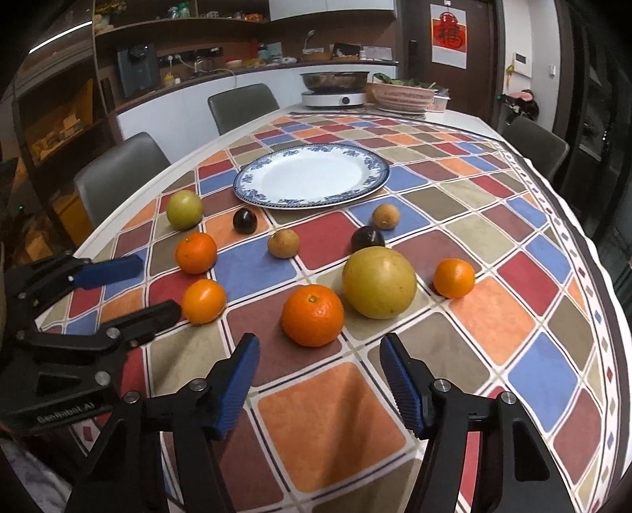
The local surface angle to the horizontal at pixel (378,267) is 16°.
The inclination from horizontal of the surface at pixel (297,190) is 2°.
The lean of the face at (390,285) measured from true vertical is 53°.
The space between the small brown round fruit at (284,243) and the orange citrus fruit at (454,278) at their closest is 0.113 metres.
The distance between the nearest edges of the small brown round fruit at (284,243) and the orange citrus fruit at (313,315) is 0.060 metres.
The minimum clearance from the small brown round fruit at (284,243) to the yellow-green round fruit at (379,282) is 0.061 metres.
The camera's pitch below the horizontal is 44°.
